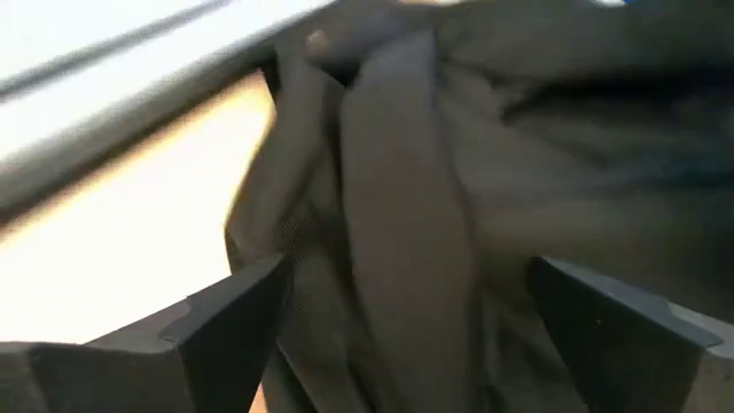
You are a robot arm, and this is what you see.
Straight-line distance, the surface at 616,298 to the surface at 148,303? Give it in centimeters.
~18.0 cm
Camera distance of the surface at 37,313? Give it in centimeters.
About 15.6 cm.
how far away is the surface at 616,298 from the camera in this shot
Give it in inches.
Roughly 2.9 in.
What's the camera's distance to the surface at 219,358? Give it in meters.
The depth is 0.073 m.
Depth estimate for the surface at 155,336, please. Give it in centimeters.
Close to 6.1 cm.
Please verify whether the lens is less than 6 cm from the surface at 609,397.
Nope.
